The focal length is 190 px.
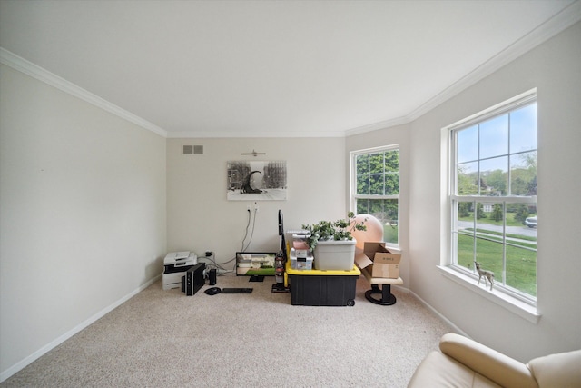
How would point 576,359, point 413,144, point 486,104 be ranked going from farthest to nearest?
1. point 413,144
2. point 486,104
3. point 576,359

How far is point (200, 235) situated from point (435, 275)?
3.42 metres

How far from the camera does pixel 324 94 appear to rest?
6.92 ft

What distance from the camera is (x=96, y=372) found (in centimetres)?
151

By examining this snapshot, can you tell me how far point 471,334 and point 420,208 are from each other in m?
1.31

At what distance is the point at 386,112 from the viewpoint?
258cm

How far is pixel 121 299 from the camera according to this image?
2445 millimetres

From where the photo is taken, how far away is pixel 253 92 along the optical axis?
2053mm

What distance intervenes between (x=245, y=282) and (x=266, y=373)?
1639 mm

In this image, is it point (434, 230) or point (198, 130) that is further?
point (198, 130)

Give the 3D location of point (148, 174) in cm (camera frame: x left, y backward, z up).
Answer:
(215, -294, 30)

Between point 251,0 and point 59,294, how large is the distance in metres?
2.87

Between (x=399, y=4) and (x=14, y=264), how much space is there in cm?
321

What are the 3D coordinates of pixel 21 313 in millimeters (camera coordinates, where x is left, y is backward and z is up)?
(2134, -1545, -950)

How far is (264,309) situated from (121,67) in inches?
109

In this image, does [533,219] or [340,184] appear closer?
[533,219]

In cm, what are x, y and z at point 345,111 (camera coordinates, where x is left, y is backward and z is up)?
(-72, -254, 108)

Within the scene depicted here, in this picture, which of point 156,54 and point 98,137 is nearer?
point 156,54

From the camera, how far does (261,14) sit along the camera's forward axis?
1.14 metres

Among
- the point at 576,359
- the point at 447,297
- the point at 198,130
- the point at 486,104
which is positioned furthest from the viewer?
the point at 198,130

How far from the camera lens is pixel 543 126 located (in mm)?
1287

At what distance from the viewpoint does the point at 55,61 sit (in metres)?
1.55

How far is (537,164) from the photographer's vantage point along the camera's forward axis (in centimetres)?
132
